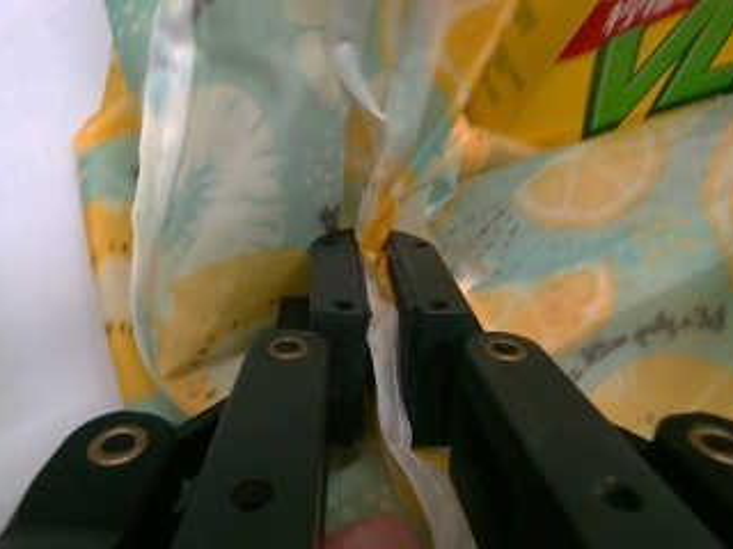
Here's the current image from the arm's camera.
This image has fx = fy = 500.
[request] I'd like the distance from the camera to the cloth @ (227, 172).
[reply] 3.3 in
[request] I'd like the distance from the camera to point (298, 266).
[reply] 3.8 in
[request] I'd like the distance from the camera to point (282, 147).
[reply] 3.4 in
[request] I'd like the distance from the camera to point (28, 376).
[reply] 3.9 in
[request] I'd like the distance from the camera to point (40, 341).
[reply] 4.0 in
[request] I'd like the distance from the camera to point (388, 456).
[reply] 3.1 in
